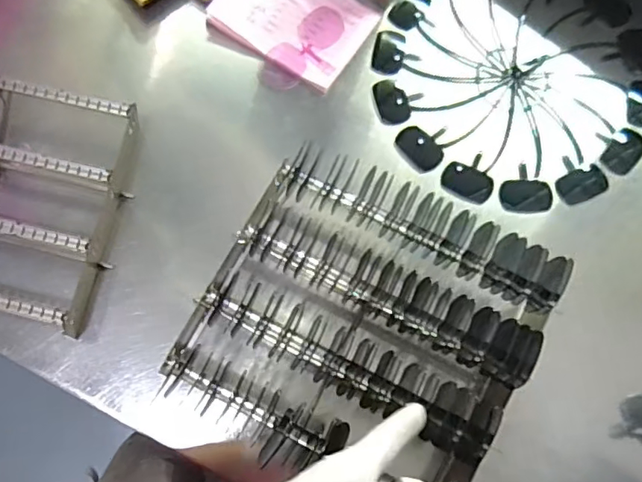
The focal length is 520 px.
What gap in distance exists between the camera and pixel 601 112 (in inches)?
27.54

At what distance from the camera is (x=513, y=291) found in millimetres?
540

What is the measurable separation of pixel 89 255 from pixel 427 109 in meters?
0.428

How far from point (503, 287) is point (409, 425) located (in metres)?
0.235

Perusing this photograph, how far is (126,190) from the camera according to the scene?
59.4 centimetres

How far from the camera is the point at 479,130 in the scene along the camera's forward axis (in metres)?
0.680

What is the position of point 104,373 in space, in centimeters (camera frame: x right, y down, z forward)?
(-23.7, 14.4, 52.3)

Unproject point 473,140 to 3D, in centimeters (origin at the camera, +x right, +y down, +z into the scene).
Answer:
(16.9, -11.0, 67.4)

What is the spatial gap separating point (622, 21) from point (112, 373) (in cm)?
74.6

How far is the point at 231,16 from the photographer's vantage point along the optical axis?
66.3 cm

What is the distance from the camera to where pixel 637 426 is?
0.614 metres

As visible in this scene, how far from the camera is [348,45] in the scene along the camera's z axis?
67.5 centimetres

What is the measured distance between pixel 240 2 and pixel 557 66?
1.269 ft

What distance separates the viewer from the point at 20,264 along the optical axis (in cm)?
57.9

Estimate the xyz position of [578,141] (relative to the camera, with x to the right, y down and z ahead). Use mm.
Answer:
(289, -108, 692)

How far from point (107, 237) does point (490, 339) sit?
41.0 centimetres

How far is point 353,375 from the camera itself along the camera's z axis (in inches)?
19.69
